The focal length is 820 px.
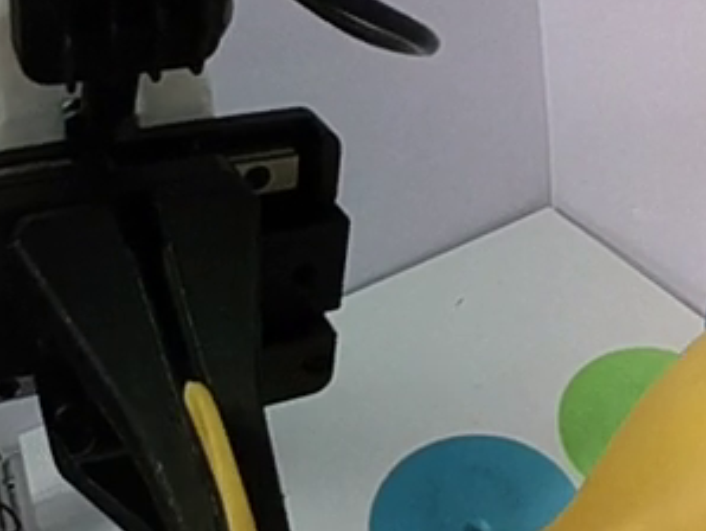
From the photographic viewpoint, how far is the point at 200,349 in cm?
13.3

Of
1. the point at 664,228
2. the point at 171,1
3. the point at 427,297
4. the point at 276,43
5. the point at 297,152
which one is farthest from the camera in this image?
the point at 427,297

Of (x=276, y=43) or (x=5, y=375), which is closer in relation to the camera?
(x=5, y=375)

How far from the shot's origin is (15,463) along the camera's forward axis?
80.5cm

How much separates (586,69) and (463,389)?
37.9cm

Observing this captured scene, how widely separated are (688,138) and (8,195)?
74.9 centimetres

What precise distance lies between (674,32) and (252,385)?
71.8 cm

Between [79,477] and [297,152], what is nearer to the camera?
[79,477]

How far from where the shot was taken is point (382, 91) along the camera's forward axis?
856mm

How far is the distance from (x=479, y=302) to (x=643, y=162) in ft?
0.785

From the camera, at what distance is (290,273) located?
0.192 metres

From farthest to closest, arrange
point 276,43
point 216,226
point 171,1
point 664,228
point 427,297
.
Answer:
point 427,297 > point 664,228 > point 276,43 > point 216,226 > point 171,1

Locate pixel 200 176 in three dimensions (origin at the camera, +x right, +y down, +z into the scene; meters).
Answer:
(-0.030, -0.018, 0.158)

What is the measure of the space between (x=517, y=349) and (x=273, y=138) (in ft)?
2.266

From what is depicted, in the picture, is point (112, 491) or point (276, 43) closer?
point (112, 491)

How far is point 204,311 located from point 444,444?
0.173 meters

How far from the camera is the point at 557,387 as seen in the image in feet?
2.554

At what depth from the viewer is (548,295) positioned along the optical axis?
2.937 feet

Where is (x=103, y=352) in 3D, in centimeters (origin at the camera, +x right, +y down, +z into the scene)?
(-4.1, 1.4, 12.9)

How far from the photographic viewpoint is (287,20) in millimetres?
770

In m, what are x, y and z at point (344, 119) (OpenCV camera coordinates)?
(-0.008, -0.154, 0.851)

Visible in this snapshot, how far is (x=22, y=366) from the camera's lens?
0.542ft

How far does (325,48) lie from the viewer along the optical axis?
0.803 m
